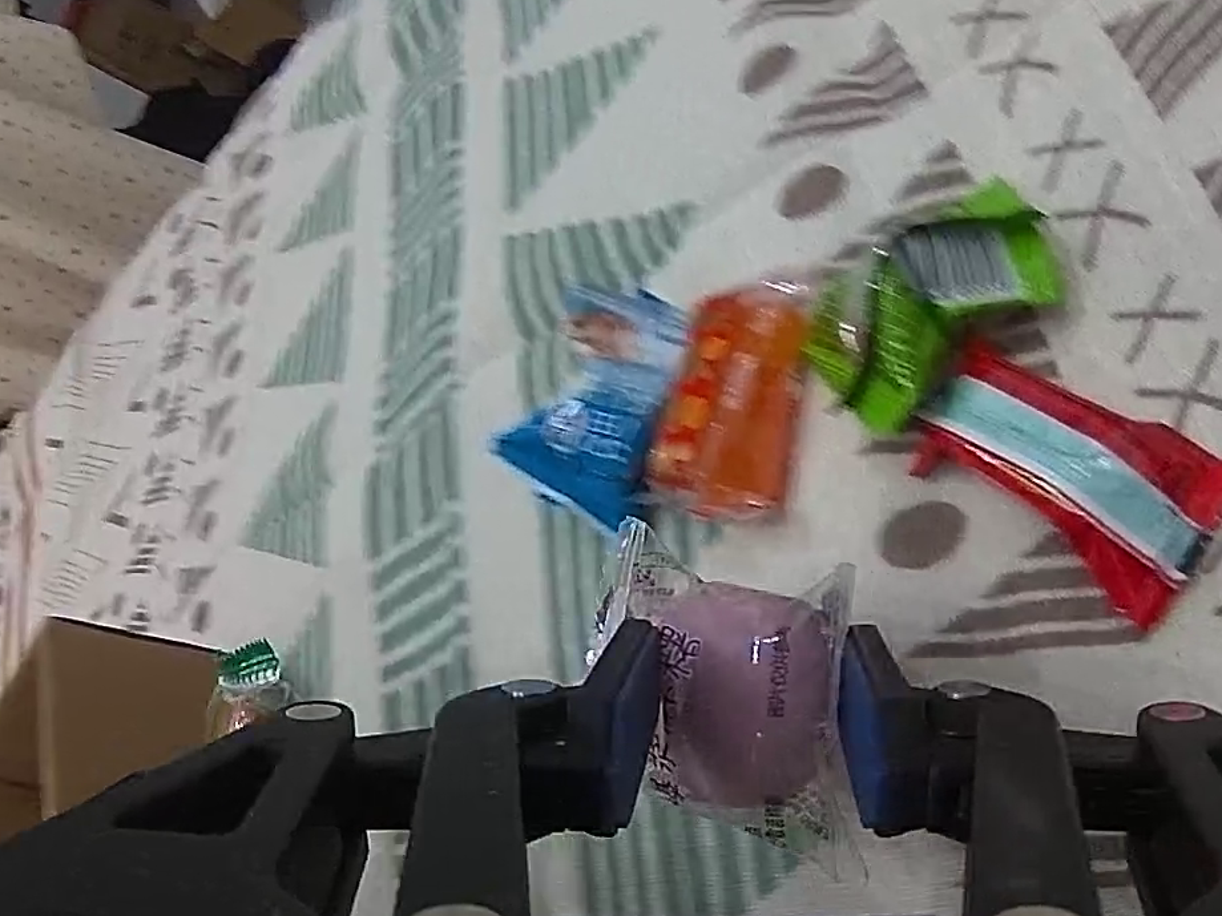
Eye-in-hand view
Prompt: With the gripper at the image centre, which of its sides is less likely to bump the box at (97, 703), left or right?
Response: Right.

Prompt: Moving straight at a fixed speed, which of the round purple snack or the green packet at (888, 319) would take the camera fewer seconds to touch?
Response: The round purple snack.

Prompt: Would cropping away the right half of the photo leave the green packet at (888, 319) in it?
Response: No.

Prompt: If I'm facing the camera, should I look to my right or left of the green packet at (888, 319) to find the blue packet at (577, 451)?
Response: Right.

